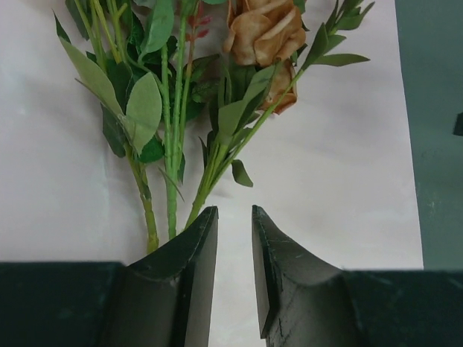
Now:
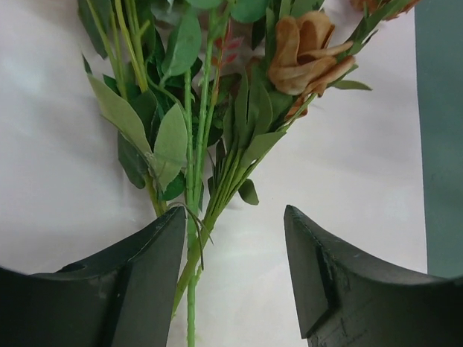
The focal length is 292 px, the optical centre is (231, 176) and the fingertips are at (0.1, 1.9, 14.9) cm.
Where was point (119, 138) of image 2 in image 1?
[103, 113]
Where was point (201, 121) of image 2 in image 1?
[177, 92]
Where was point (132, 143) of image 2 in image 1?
[108, 108]
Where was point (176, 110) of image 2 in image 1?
[149, 78]
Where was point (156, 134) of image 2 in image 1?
[128, 98]
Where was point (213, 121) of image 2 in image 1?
[191, 94]
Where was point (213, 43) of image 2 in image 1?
[185, 20]
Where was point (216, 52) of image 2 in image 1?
[189, 28]
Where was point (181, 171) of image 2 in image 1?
[158, 139]
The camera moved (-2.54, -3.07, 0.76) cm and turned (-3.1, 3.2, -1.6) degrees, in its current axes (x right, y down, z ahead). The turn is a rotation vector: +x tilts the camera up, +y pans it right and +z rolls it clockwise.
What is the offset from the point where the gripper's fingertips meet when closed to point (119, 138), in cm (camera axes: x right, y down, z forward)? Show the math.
Match in image 1: (103, 113)
Lens distortion: small
Corrected for the turn = (103, 113) rotated by (3.1, -3.2, 1.6) degrees = (83, 90)
Shift in y = 90 - 138 = -48 px
Pixels from centre = 90 - 176 = -86 px
Depth = (focal length * move down - pixels from centre * move ahead) / shift = (292 * (-3.07) - (-86) * 0.76) / (-48) = (-896.44 - (-65.36)) / (-48) = -831.08 / (-48) = 17.3 cm
Right of the camera = (x - centre x) * depth / focal length = (119 - 231) * 17.3 / 292 = -6.6 cm
Down from the camera = (y - centre y) * depth / focal length = (138 - 176) * 17.3 / 292 = -2.3 cm
From the fingertips = (right, down, depth) - fingertips = (-6.6, -2.3, 17.3) - (0.1, 1.9, 14.9) = (-6.7, -4.2, 2.4) cm
Between the fingers? no
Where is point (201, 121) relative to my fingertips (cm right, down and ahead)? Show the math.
Match in image 1: (177, 92)
Lens distortion: small
Corrected for the turn = (177, 92) rotated by (3.1, -3.2, 1.6) degrees = (162, 72)
Shift in y = 72 - 121 = -49 px
Pixels from centre = 72 - 176 = -104 px
Depth = (focal length * move down - pixels from centre * move ahead) / shift = (292 * (-3.07) - (-104) * 0.76) / (-49) = (-896.44 - (-79.04)) / (-49) = -817.4 / (-49) = 16.7 cm
Right of the camera = (x - centre x) * depth / focal length = (201 - 231) * 16.7 / 292 = -1.7 cm
Down from the camera = (y - centre y) * depth / focal length = (121 - 176) * 16.7 / 292 = -3.1 cm
From the fingertips = (right, down, depth) - fingertips = (-1.7, -3.1, 16.7) - (0.1, 1.9, 14.9) = (-1.8, -5.0, 1.8) cm
Between the fingers? no
